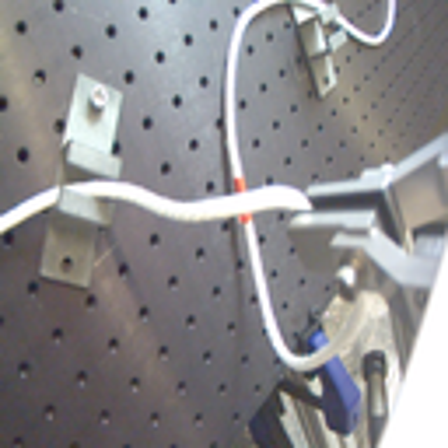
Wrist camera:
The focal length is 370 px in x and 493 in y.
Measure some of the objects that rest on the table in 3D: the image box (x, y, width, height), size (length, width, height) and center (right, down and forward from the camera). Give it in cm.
- metal bracket: [42, 74, 80, 213]; [8.8, 3.0, 2.8]; [-7.5, -1.8, 18.7] cm

